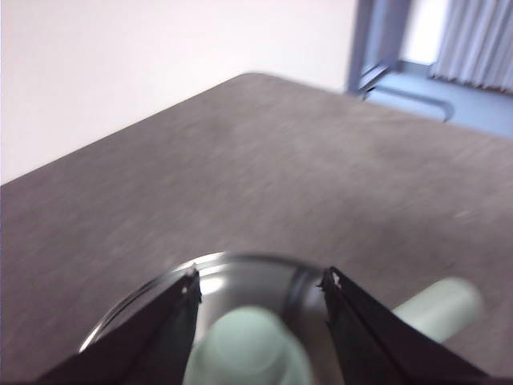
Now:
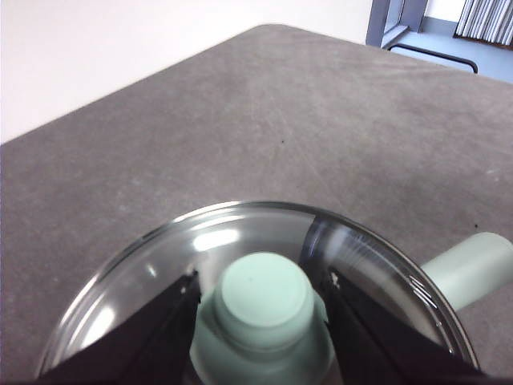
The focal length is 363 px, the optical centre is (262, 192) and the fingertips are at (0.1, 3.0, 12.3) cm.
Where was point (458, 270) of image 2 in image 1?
[426, 314]
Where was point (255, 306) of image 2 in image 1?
[241, 355]
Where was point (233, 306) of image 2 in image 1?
[223, 355]
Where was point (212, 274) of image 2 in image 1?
[203, 319]
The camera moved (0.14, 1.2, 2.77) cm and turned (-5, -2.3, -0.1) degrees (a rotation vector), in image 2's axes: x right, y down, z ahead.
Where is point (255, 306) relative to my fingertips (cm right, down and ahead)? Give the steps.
Same point in image 1: (241, 355)
Lens distortion: small, but the parallax is too slight for a reliable depth
Depth ≈ 10.7 cm
Right of the camera = (x − centre x) × depth ÷ focal length = (255 − 262) × 10.7 ÷ 363 = -0.2 cm
Down from the camera = (y − centre y) × depth ÷ focal length = (306 − 192) × 10.7 ÷ 363 = 3.4 cm
From the fingertips = (right, down, depth) − fingertips = (-0.2, 3.4, 10.7) − (0.1, 3.0, 12.3) = (-0.3, 0.4, -1.6) cm
If I closed now, would that point be between the fingertips? yes
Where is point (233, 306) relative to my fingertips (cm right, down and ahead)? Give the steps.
Same point in image 1: (223, 355)
Lens distortion: small, but the parallax is too slight for a reliable depth
Depth ≈ 10.7 cm
Right of the camera = (x − centre x) × depth ÷ focal length = (233 − 262) × 10.7 ÷ 363 = -0.9 cm
Down from the camera = (y − centre y) × depth ÷ focal length = (306 − 192) × 10.7 ÷ 363 = 3.4 cm
From the fingertips = (right, down, depth) − fingertips = (-0.9, 3.4, 10.7) − (0.1, 3.0, 12.3) = (-1.0, 0.4, -1.6) cm
If I closed now, would that point be between the fingertips? yes
